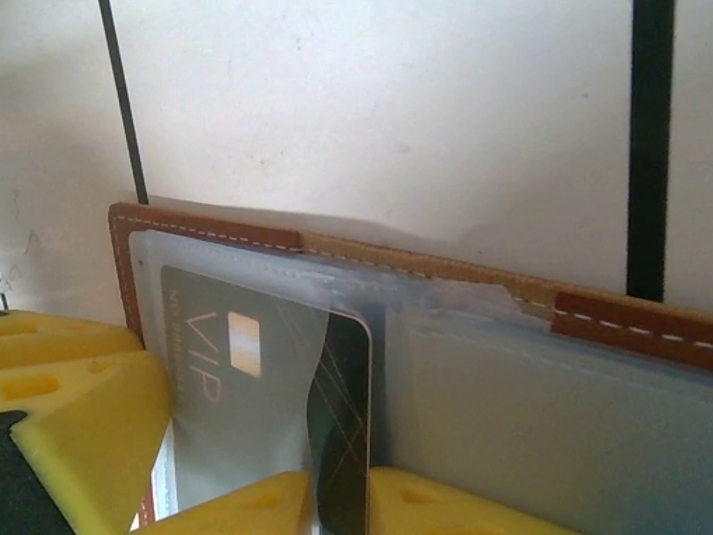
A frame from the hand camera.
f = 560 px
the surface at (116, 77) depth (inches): 4.6
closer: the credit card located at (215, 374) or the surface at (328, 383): surface at (328, 383)
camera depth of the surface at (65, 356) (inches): 4.8
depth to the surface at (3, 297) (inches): 7.4
